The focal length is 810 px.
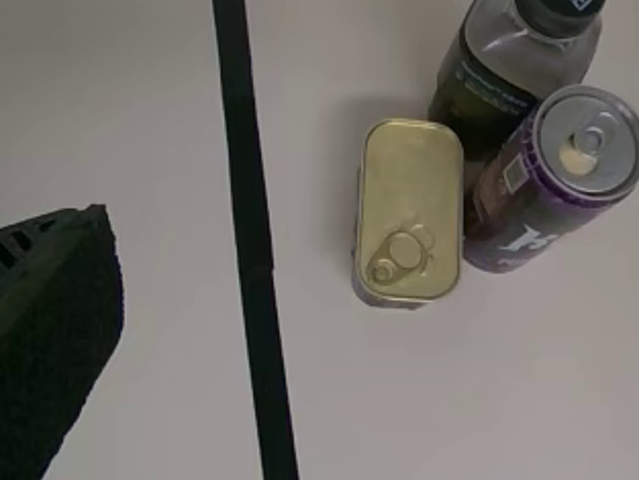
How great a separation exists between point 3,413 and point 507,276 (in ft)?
1.361

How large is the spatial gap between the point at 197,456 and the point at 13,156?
0.193 m

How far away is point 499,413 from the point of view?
45.6 cm

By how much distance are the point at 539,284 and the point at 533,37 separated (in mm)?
173

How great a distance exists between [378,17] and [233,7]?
0.299 feet

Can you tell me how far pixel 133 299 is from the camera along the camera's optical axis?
1.501 feet

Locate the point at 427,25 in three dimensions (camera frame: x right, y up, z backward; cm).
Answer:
(7.1, 14.0, -51.3)

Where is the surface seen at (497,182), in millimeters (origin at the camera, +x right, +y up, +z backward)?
(87, 28, -387)

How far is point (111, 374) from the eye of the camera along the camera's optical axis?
1.466ft

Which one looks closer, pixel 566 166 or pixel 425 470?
pixel 566 166

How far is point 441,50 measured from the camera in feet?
1.671

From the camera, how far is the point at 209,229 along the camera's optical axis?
46.9 cm

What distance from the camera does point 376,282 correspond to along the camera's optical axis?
1.391 feet

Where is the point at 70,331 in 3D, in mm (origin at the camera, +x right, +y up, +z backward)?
(-29, -11, -103)

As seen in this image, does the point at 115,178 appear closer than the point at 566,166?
No

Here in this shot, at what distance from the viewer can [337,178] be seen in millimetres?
483

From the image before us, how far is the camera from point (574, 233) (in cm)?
48.6

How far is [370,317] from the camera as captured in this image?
1.524ft

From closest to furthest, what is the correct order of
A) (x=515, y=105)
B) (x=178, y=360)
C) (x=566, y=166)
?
(x=566, y=166) → (x=515, y=105) → (x=178, y=360)

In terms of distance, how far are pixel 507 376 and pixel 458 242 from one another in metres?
0.091

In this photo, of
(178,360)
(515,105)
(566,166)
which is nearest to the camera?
(566,166)

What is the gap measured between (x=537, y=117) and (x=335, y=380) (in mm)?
193

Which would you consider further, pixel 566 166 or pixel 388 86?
pixel 388 86
